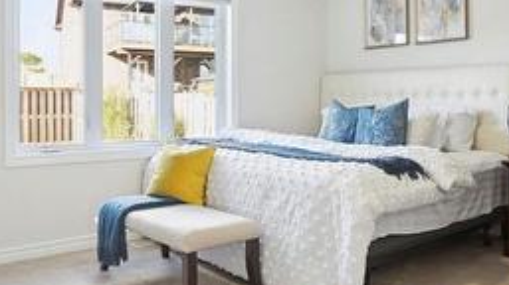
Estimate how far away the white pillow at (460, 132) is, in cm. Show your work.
Edges: (460, 112), (460, 152)
Real size: about 30.0 cm
Size in pixels = 152 - 112 = 40 px
Focal length: about 510 px
Depth = focal length * real size / size in pixels = 510 * 30.0 / 40 = 382.5 cm
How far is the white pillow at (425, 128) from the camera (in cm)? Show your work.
Edges: (407, 130), (442, 130)
Real size: about 26.2 cm
Size in pixels = 442 - 407 = 35 px
Depth = focal length * real size / size in pixels = 510 * 26.2 / 35 = 381.8 cm
